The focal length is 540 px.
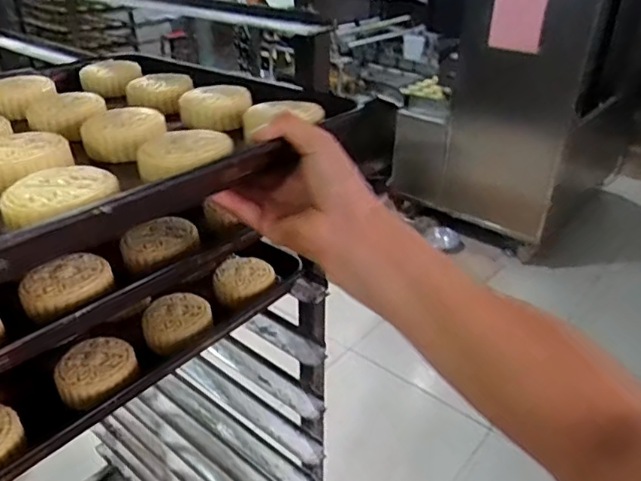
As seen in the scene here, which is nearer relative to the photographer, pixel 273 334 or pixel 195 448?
pixel 273 334

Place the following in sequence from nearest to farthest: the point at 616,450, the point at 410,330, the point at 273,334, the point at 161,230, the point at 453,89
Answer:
1. the point at 616,450
2. the point at 410,330
3. the point at 161,230
4. the point at 273,334
5. the point at 453,89

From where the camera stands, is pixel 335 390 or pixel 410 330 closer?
pixel 410 330

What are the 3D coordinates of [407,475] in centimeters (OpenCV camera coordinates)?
(25.5, 68.5, 156.8)

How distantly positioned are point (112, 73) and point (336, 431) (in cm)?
132.4

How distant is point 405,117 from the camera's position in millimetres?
2675

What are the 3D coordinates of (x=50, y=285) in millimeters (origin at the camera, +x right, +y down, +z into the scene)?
(-205, 34, 408)

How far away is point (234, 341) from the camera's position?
2.599 feet

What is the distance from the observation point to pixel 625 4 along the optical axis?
2.24 metres

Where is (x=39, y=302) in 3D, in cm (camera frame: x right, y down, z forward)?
(-20.9, 4.6, 40.1)

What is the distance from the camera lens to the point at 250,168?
1.257 ft

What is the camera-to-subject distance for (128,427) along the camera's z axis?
4.068ft

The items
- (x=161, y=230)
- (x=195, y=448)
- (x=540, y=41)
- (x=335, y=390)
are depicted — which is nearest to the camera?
(x=161, y=230)

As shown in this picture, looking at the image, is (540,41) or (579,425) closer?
(579,425)

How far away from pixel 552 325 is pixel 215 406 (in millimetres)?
694

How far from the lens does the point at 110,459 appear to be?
1.45m

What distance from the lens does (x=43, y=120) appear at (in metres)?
0.48

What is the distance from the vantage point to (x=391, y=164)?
2927mm

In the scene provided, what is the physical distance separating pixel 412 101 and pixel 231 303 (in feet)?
7.88

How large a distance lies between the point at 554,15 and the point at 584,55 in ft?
0.59

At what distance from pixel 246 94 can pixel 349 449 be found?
134.7 centimetres

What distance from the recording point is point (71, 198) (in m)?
0.32

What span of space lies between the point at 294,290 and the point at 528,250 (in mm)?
2344
